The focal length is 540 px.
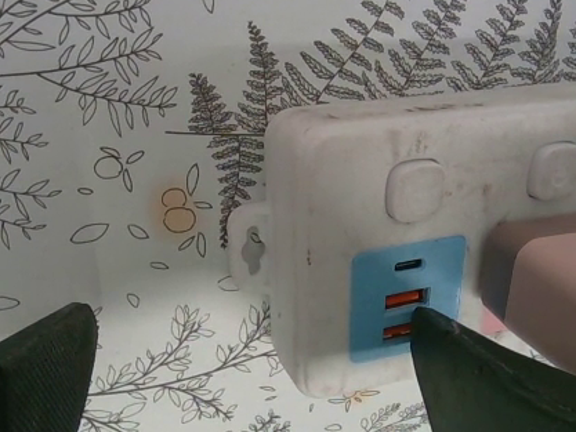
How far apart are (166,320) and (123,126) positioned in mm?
59

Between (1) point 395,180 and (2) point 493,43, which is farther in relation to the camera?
(2) point 493,43

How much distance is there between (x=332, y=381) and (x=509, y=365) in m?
0.060

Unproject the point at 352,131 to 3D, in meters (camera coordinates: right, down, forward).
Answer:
(0.015, -0.019, 0.127)

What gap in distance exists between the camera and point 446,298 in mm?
152

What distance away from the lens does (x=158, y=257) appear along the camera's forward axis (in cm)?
15.2

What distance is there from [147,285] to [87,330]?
0.023 metres

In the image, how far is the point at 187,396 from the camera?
171 millimetres

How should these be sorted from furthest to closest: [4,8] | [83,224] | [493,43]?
[493,43] > [83,224] > [4,8]

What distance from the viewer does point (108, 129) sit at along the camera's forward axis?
137 mm

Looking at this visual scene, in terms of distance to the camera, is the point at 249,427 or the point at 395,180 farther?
the point at 249,427

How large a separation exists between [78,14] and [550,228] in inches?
5.11

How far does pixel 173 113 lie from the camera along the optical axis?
14.1 centimetres

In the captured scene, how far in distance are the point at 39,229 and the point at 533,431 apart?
12.1cm

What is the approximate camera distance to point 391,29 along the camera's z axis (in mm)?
154

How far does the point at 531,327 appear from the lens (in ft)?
0.440

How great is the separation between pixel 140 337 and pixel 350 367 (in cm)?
6.3

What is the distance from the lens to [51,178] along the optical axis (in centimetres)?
13.6

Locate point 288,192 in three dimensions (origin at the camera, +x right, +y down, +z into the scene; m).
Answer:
(0.000, -0.006, 0.132)

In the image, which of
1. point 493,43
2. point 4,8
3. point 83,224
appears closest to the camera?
point 4,8

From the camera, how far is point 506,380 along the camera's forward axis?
92 mm

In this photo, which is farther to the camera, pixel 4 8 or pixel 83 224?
pixel 83 224

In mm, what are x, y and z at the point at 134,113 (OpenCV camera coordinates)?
(-39, -26, 138)
